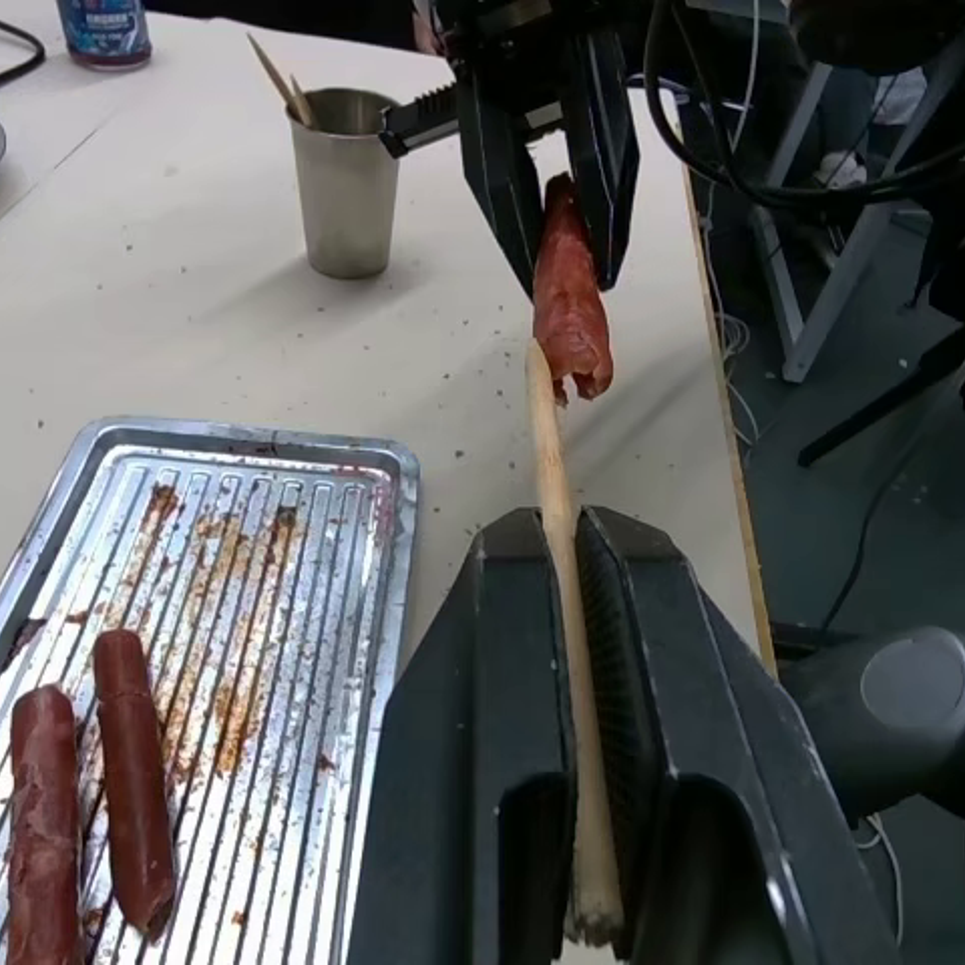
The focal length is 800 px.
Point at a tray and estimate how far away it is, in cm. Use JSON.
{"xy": [252, 547], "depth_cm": 30.5}
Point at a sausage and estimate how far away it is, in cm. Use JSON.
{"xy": [139, 839], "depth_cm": 21.5}
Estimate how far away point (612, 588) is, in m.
0.075
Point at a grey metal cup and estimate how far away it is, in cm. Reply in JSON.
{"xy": [346, 169], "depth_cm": 39.5}
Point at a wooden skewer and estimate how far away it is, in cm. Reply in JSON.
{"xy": [596, 885], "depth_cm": 6.5}
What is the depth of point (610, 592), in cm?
7.5
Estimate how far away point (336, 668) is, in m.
0.271
